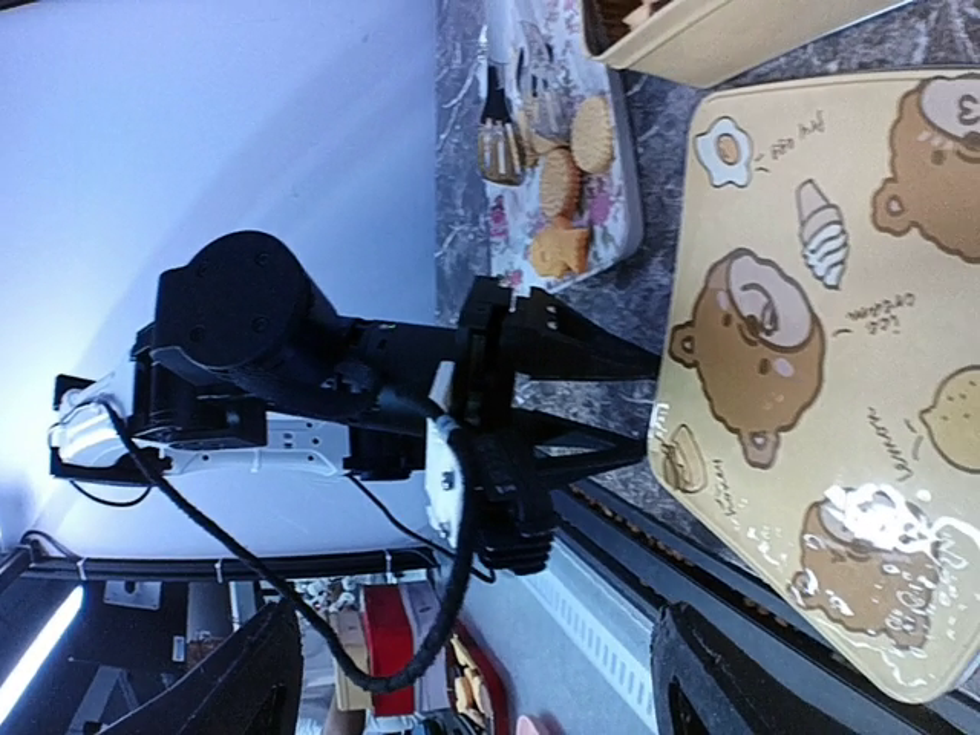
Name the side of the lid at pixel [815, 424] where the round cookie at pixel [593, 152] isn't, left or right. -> Right.
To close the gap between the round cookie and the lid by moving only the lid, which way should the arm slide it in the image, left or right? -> Left.
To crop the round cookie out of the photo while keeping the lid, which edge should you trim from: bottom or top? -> Top.
